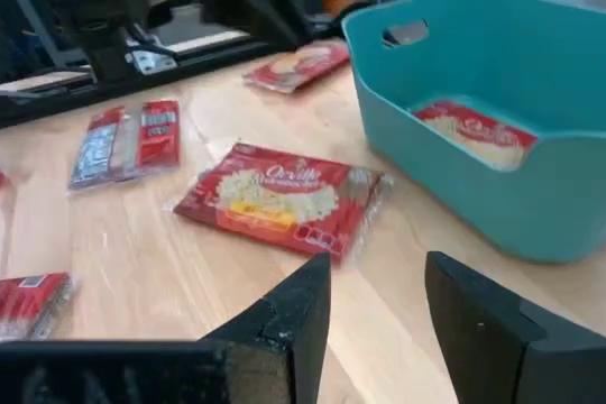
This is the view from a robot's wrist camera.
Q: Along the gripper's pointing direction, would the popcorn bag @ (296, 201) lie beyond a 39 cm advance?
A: no
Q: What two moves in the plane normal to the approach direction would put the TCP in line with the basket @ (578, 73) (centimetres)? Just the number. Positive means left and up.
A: [-20.2, 5.1]
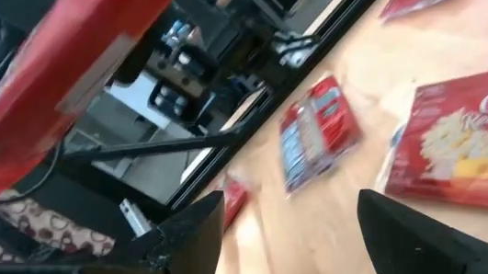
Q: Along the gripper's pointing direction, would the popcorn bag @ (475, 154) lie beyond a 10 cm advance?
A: no
